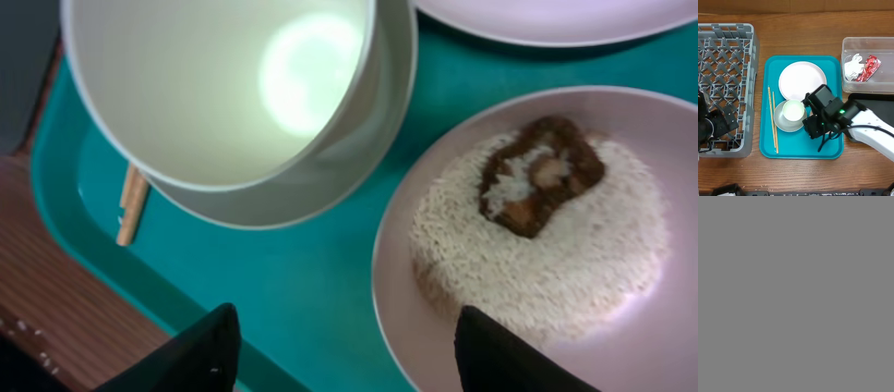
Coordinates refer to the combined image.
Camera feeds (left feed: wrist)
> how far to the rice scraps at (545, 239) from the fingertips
Approx. 9.6 cm
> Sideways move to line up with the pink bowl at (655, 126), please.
10.1 cm right
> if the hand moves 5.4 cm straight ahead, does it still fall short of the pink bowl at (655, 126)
No
